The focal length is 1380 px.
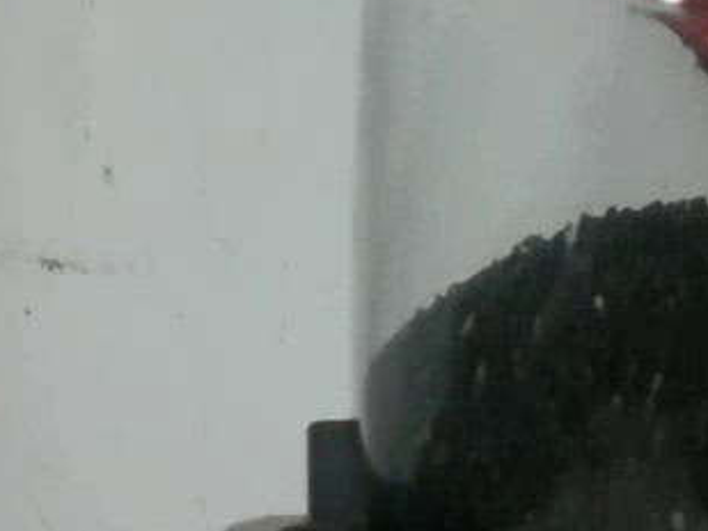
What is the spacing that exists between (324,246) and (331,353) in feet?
0.110

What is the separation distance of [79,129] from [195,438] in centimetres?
12.6

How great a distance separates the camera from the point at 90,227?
0.519 meters

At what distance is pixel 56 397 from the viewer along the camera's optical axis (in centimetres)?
55.7

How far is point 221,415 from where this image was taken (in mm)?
473

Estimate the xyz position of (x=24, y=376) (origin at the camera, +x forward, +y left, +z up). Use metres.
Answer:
(0.577, 0.138, -0.046)

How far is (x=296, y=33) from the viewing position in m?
0.415

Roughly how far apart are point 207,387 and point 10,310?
139 mm

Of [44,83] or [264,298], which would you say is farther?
[44,83]

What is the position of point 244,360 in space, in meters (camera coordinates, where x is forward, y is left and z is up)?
(0.458, 0.036, -0.032)

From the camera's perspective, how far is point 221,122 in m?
0.450

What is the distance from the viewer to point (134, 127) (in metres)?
0.489

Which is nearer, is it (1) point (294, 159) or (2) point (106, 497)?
(1) point (294, 159)

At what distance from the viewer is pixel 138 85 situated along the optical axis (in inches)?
19.00

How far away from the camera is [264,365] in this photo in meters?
0.450

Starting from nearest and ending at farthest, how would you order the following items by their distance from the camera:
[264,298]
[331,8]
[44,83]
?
[331,8] < [264,298] < [44,83]

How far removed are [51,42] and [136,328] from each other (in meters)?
0.115
